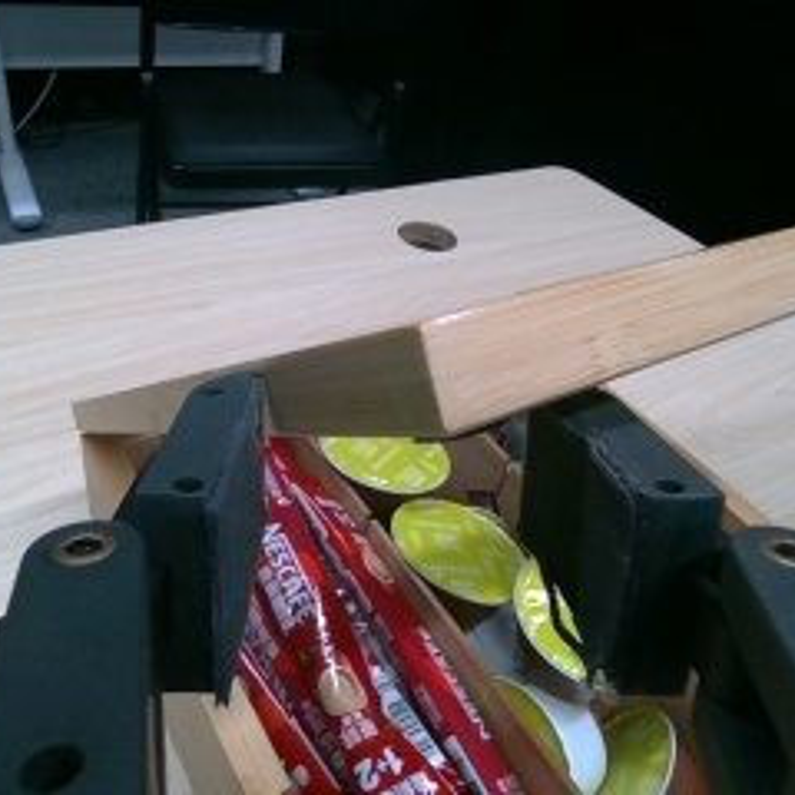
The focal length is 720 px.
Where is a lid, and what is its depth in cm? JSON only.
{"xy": [664, 313], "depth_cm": 9.0}
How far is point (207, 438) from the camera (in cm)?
8.5
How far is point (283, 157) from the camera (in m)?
1.253
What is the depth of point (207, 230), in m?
0.554
